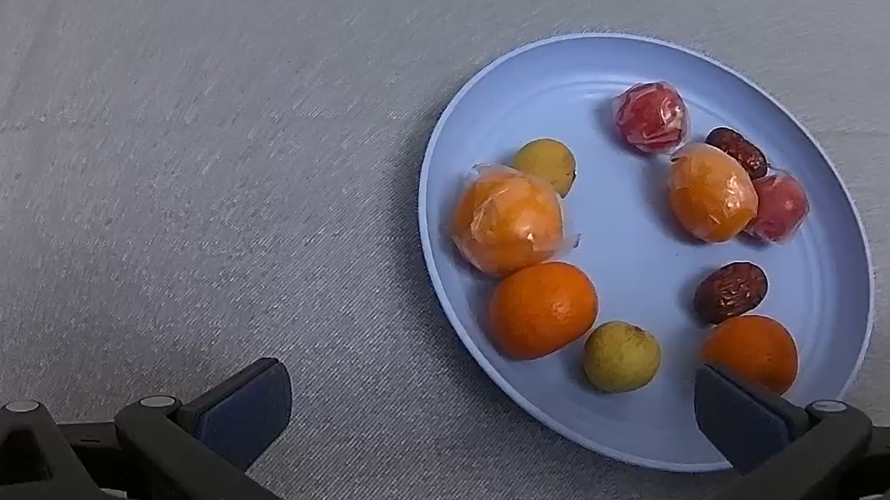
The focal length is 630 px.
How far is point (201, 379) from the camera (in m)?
0.193
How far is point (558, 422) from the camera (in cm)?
19.0
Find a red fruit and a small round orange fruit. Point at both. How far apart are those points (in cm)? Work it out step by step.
Red fruit: pixel (648, 114), depth ≈ 26.4 cm
Small round orange fruit: pixel (508, 216), depth ≈ 21.0 cm
Offset in the image plane ≈ 7.6 cm
Depth offset = 26.4 - 21.0 = 5.4 cm
Straight-line distance = √(offset in the image plane² + depth offset²) = √(7.6² + 5.4²) = 9.3 cm
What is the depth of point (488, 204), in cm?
21.1
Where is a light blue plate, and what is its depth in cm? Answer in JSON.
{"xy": [555, 87], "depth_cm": 28.1}
